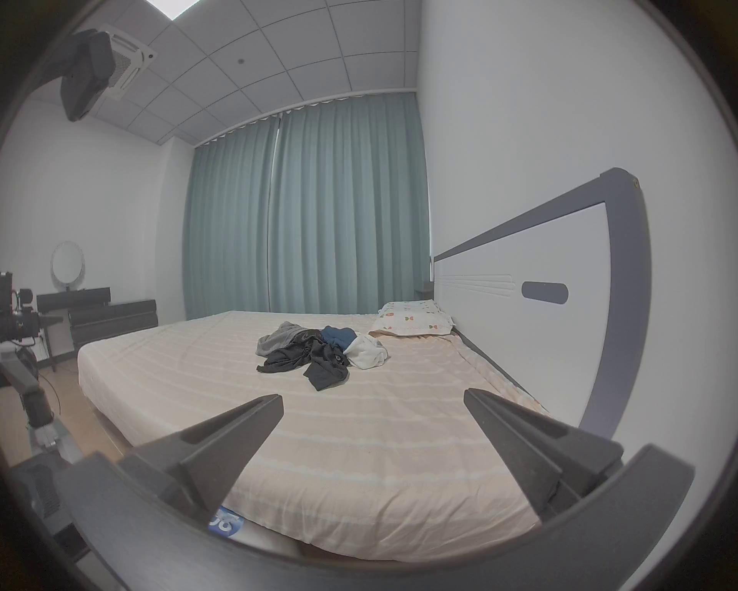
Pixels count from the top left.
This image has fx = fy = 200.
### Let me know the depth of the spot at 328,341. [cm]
76.4 cm or so.

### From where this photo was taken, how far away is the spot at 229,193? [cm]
Roughly 202.5 cm.

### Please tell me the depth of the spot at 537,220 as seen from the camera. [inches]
Roughly 13.5 in.

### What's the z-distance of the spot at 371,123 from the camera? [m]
1.758 m.

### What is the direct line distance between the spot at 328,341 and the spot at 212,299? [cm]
They're about 235.4 cm apart.

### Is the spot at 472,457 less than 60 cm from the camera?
Yep

